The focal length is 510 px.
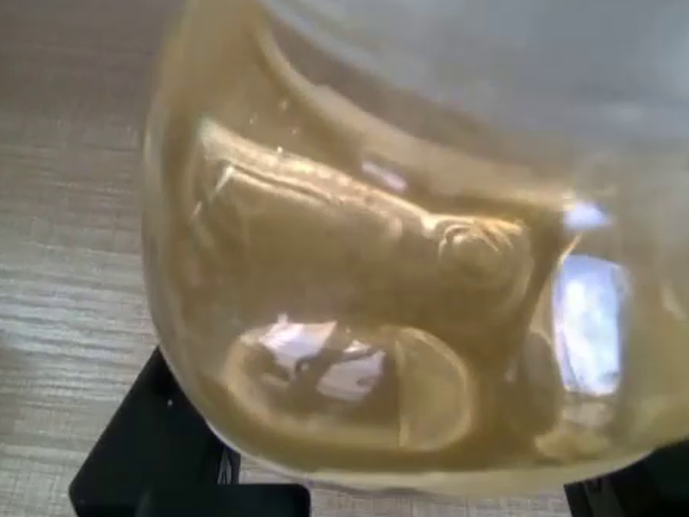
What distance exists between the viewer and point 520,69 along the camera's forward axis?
22.0 cm

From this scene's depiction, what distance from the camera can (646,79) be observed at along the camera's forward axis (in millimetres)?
220

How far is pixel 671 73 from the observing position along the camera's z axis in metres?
0.22

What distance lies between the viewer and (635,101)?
0.21 meters
